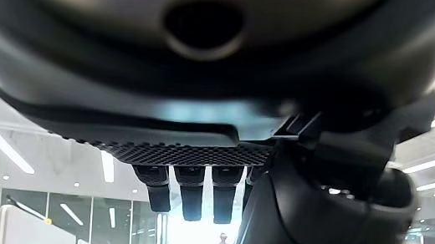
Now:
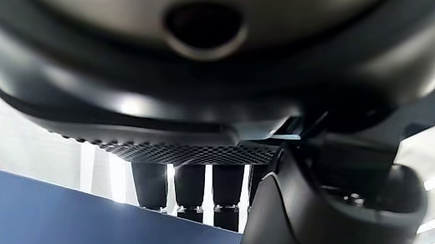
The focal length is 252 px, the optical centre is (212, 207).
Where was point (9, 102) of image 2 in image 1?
on the gripper
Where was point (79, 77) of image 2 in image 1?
on the gripper
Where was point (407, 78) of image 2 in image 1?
on the gripper
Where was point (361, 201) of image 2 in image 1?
on the gripper
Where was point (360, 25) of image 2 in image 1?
on the gripper
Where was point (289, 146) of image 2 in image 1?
on the gripper
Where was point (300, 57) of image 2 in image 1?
on the gripper
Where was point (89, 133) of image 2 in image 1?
on the gripper
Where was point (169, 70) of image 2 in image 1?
on the gripper
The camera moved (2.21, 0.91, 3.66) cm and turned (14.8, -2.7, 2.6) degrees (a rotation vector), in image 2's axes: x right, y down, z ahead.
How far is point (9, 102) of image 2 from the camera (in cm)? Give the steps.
In image 1: it moves with the camera, so can't triangulate
Depth by eye ≈ 5.5 cm
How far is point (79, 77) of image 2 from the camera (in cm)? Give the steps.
In image 1: it moves with the camera, so can't triangulate
Depth by eye ≈ 5.2 cm
